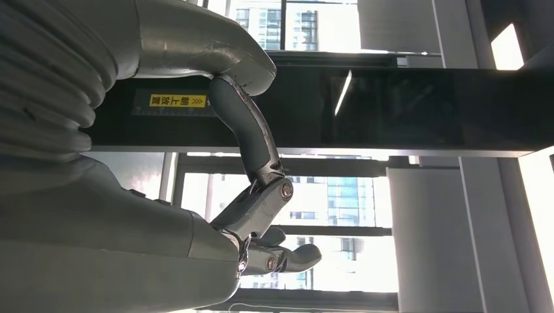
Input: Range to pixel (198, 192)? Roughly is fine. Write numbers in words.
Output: two hundred fifty-six centimetres
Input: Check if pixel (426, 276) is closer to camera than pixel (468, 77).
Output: no
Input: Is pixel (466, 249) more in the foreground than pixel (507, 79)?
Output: no
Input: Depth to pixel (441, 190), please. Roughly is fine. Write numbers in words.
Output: two hundred thirty-four centimetres
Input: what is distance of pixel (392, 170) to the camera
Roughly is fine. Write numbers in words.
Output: two hundred forty-one centimetres
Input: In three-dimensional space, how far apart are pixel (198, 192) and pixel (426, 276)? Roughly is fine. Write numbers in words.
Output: one hundred ninety-five centimetres
